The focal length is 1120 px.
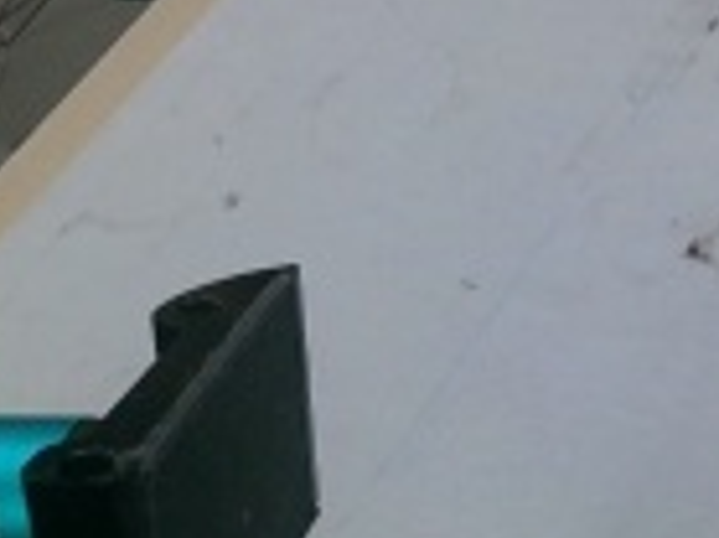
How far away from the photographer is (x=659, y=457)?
21.3 centimetres

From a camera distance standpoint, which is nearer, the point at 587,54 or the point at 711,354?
the point at 711,354

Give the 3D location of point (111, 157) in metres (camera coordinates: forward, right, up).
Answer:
(0.402, -0.081, 0.037)

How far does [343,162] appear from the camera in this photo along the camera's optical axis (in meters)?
0.329

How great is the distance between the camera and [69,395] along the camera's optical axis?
328 millimetres

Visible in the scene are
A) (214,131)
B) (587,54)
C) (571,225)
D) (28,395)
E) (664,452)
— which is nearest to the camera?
(664,452)

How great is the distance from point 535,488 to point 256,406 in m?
0.138

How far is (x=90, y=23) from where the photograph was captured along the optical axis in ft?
7.122

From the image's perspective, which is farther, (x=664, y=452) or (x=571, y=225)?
(x=571, y=225)

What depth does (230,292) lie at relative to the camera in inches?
4.18

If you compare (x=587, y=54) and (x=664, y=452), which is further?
(x=587, y=54)

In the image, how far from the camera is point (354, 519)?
24.5 centimetres

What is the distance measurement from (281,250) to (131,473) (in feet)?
0.796

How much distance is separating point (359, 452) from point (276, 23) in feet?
0.634

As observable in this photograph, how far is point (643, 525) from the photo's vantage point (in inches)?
8.11

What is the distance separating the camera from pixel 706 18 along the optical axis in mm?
287

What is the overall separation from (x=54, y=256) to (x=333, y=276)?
120 mm

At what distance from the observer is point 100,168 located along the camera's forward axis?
40.0 centimetres

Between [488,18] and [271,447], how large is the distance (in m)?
0.258

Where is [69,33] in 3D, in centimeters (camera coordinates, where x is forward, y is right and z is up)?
(218.8, -51.1, 42.6)

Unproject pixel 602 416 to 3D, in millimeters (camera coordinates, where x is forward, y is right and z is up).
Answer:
(226, 51, -31)

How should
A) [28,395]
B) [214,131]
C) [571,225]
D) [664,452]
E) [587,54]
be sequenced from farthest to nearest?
[214,131] > [28,395] > [587,54] > [571,225] > [664,452]

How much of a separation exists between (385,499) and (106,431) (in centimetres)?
16.8
